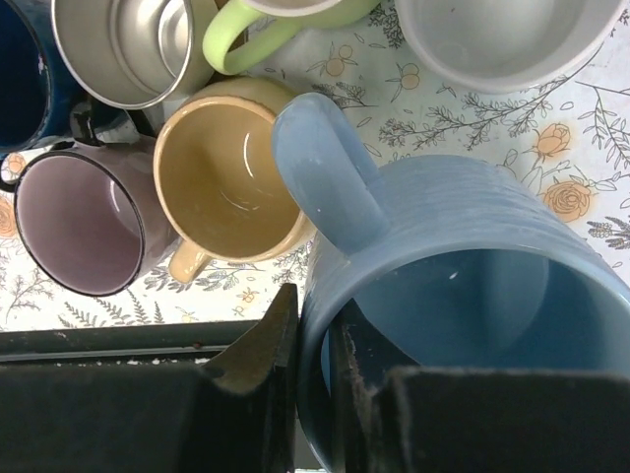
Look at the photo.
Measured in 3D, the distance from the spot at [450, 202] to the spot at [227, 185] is one hundred eighty-eight millimetres.
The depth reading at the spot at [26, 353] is four hundred twenty-nine millimetres.
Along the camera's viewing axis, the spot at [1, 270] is three hundred ninety-five millimetres out.
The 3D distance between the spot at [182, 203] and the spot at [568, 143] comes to two hundred twenty-eight millimetres.
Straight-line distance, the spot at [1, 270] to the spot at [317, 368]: four hundred eight millimetres.
